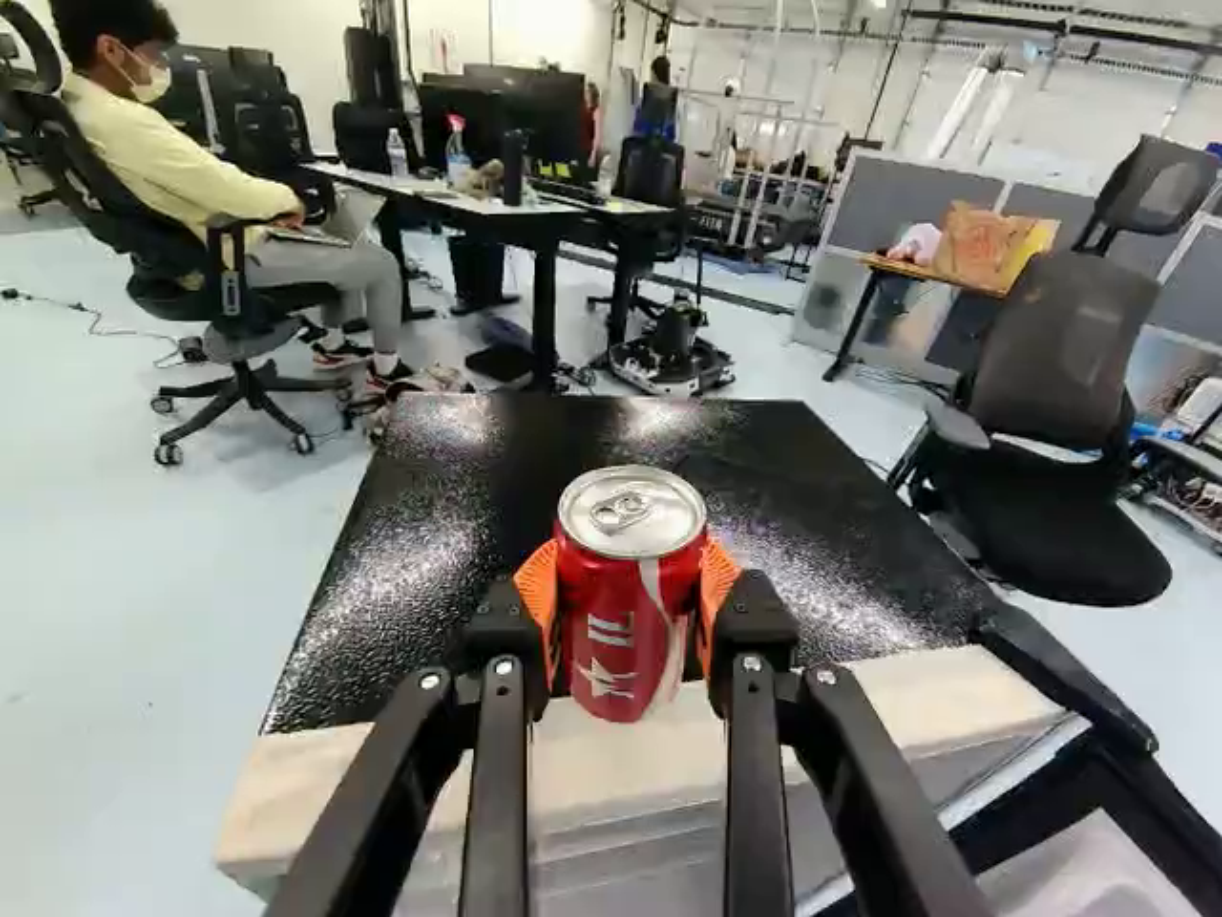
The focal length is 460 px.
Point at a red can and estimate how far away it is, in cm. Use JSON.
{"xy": [631, 520], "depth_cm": 17.1}
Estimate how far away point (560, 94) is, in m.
1.82
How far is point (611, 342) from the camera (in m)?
2.62
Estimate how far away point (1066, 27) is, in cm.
498.9
